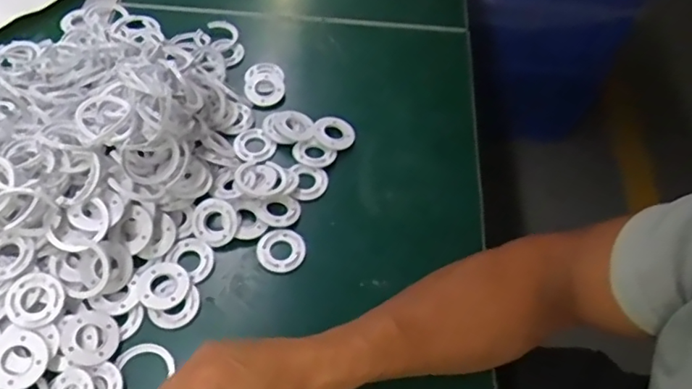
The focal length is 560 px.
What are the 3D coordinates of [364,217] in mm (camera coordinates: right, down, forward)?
(18, 23, 561)

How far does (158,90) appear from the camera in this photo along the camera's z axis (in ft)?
1.546

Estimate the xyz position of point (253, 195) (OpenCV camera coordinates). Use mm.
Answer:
(-89, 1, 535)

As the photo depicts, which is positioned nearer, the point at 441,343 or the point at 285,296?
the point at 441,343

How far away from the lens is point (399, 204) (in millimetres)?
563

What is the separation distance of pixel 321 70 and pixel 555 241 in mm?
358

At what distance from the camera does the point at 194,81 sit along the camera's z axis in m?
0.598

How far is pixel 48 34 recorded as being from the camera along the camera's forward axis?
2.204 feet

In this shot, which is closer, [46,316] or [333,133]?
[46,316]

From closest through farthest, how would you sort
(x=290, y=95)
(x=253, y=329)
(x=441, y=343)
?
(x=441, y=343) < (x=253, y=329) < (x=290, y=95)

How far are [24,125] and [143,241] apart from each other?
0.519 feet

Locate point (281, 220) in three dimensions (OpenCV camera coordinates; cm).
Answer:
(-6.2, 2.5, 53.5)

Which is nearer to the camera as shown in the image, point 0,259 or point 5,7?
point 0,259

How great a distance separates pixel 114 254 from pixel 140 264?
0.101ft

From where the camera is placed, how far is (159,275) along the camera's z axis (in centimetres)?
49.4

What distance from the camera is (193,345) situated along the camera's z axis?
0.478m

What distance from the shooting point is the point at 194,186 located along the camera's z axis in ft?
1.714

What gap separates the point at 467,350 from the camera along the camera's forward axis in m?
0.433

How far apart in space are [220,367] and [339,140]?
29.1 cm

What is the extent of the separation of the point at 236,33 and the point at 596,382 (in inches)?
21.22

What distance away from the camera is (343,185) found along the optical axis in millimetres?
578

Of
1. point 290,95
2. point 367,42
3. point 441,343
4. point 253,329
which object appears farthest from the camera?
point 367,42

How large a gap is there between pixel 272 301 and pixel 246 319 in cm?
2.7
